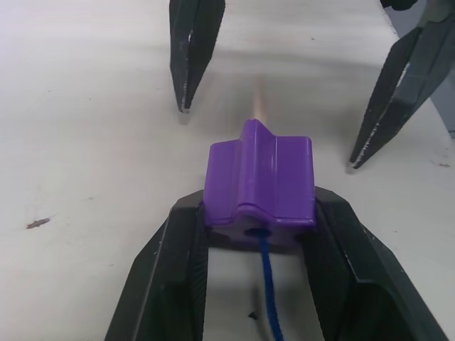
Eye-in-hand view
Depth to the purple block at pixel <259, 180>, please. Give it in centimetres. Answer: around 7.6cm
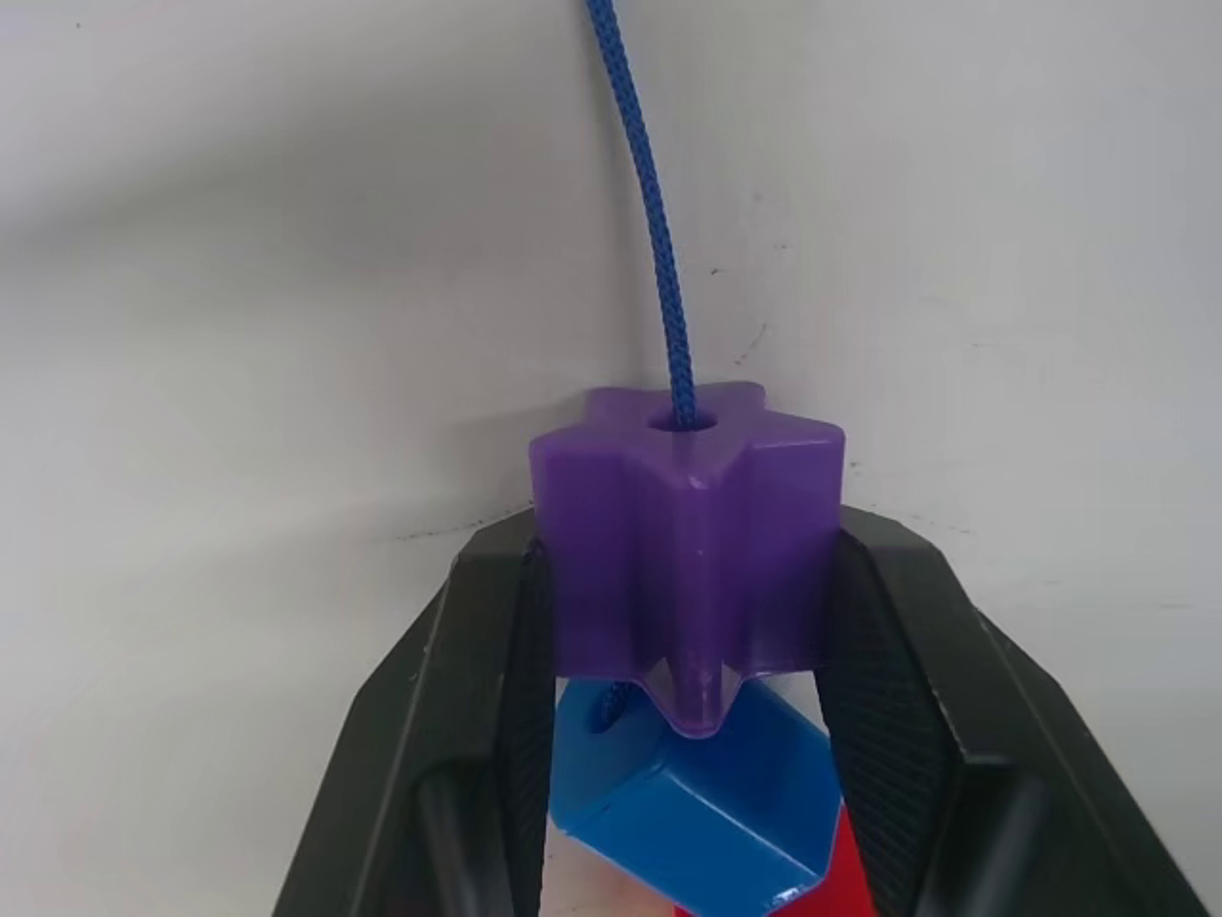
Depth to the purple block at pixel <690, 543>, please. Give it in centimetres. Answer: around 7.5cm
